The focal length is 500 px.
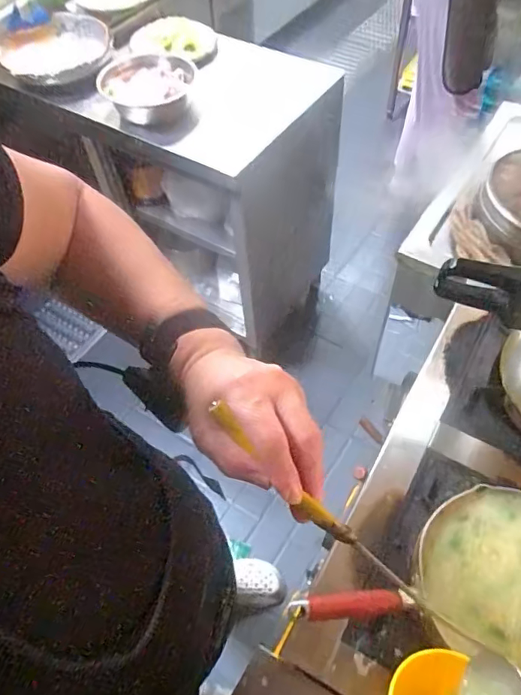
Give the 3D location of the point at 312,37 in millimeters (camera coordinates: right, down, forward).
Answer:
(256, -1471, 2551)

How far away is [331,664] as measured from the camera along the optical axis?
1.812 ft

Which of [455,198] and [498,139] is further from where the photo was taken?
[498,139]

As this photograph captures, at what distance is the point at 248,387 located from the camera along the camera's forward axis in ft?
1.081

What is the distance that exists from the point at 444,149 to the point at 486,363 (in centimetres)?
110.5

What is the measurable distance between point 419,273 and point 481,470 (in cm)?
46.4

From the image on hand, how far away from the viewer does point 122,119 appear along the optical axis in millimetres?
1212

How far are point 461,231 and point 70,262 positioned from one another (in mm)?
783

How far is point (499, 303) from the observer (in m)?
0.657

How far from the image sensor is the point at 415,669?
0.388 m

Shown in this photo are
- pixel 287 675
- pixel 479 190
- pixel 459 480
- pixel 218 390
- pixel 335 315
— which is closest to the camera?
pixel 218 390

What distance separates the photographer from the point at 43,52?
4.351ft

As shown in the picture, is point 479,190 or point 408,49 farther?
point 408,49

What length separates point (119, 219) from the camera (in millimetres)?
455

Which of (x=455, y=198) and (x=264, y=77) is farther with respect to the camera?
(x=264, y=77)

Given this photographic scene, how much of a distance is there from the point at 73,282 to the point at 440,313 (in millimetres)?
808

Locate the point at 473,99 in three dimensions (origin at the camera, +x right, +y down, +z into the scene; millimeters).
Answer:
(609, -698, 1477)

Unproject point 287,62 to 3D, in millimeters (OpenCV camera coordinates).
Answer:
(71, -704, 1327)

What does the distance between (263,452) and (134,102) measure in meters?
1.094

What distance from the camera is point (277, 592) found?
48.24 inches

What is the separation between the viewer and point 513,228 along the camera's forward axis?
2.966ft

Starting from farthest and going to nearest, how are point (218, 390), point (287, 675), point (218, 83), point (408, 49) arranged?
point (408, 49)
point (218, 83)
point (287, 675)
point (218, 390)

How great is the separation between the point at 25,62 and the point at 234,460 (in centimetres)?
135.9
